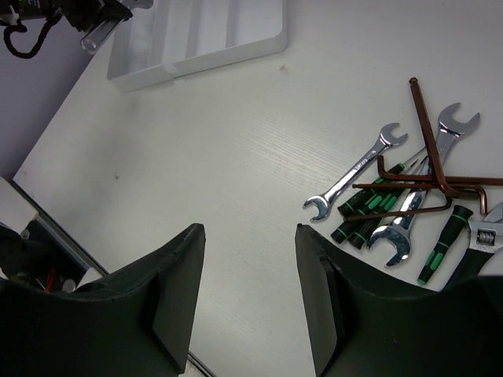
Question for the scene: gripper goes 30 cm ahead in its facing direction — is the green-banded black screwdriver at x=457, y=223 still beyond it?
No.
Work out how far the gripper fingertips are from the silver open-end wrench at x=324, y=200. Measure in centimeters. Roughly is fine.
28 cm.
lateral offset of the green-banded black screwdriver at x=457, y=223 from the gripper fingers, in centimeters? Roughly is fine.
Right by 23 cm.
